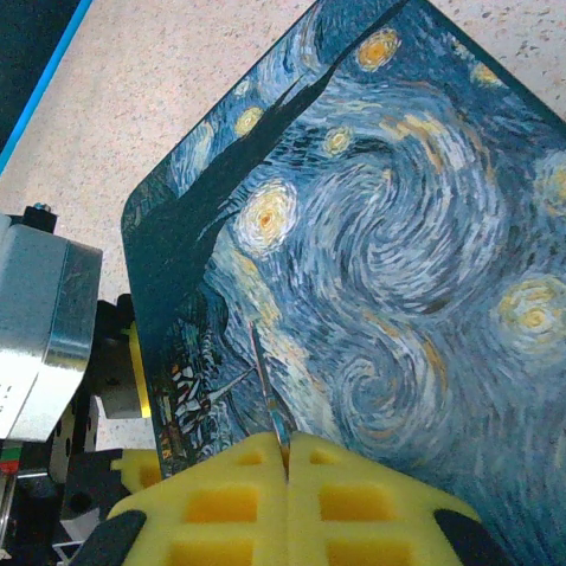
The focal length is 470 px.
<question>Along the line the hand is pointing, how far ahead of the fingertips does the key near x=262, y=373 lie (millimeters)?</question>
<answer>25 millimeters from the fingertips.</answer>
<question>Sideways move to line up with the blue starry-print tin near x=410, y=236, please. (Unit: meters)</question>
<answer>Looks like 0.026 meters right.</answer>
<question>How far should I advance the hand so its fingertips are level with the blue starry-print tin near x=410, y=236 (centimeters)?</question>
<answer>Something like 2.5 centimeters.</answer>
